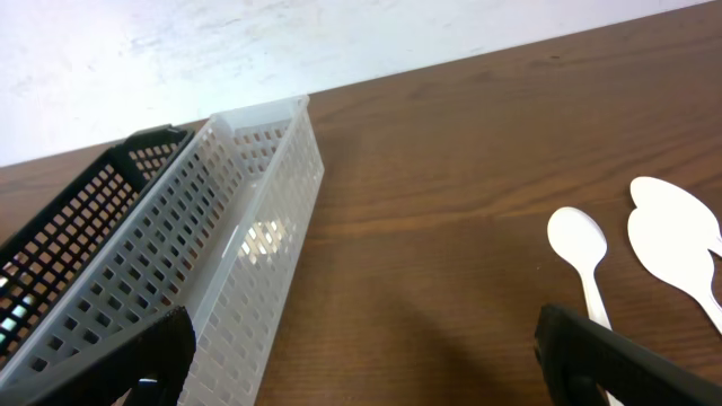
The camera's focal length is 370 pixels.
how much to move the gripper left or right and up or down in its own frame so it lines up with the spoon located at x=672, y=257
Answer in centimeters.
20.7 cm to the right, 6.2 cm down
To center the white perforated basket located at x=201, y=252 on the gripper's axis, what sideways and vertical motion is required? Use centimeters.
15.2 cm to the left, 11.9 cm down
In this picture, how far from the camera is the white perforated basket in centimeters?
35.1 cm
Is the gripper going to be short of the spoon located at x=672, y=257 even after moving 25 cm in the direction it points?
no
